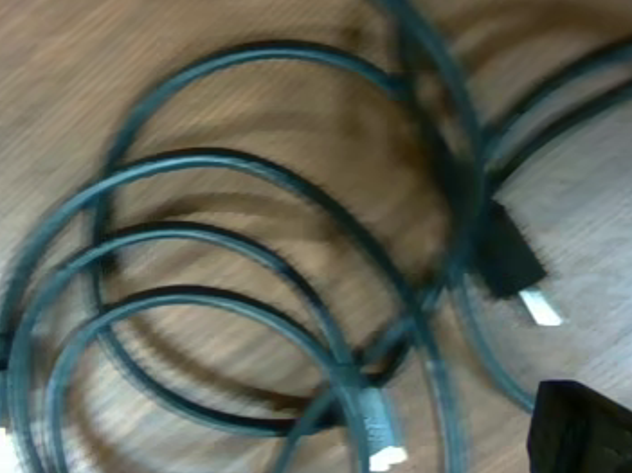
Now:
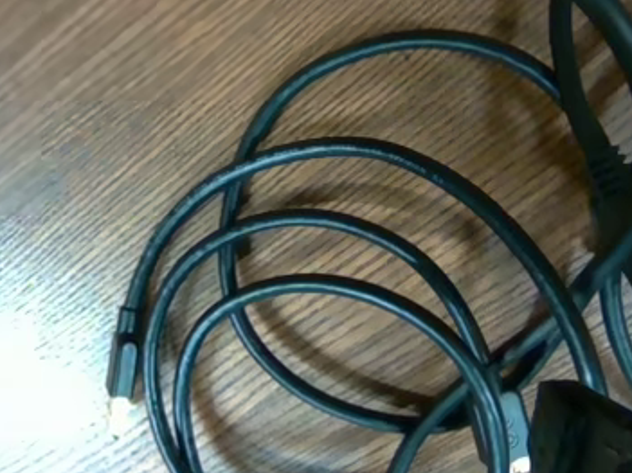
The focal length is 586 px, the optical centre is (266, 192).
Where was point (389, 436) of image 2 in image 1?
[268, 440]
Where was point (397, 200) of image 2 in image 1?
[257, 208]
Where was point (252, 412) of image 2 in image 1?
[132, 430]
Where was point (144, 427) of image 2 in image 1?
[19, 458]
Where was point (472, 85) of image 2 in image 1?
[322, 93]
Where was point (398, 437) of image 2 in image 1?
[277, 441]
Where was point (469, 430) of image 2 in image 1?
[340, 428]
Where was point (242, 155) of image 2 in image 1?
[103, 169]
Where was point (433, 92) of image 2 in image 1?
[287, 101]
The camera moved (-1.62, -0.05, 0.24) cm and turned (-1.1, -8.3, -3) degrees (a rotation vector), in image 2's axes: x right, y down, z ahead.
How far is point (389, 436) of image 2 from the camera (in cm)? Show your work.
Match in image 1: (268, 440)
Lens distortion: small
With the camera's turn undone = (268, 440) rotated by (1.1, 8.3, 3) degrees = (340, 431)
Parallax in x = 340 - 389 = -49 px
Pixels from centre = 340 - 266 = 74 px
Depth = (focal length * move right - pixels from centre * move ahead) / parallax = (586 * (-1.62) - 74 * 0.24) / (-49) = (-949.32 - 17.76) / (-49) = -967.08 / (-49) = 19.7 cm
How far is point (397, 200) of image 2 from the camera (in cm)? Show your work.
Match in image 1: (257, 208)
Lens distortion: small
With the camera's turn undone = (257, 208) rotated by (1.1, 8.3, 3) degrees = (342, 199)
Parallax in x = 342 - 397 = -55 px
Pixels from centre = 342 - 266 = 76 px
Depth = (focal length * move right - pixels from centre * move ahead) / parallax = (586 * (-1.62) - 76 * 0.24) / (-55) = (-949.32 - 18.24) / (-55) = -967.56 / (-55) = 17.6 cm
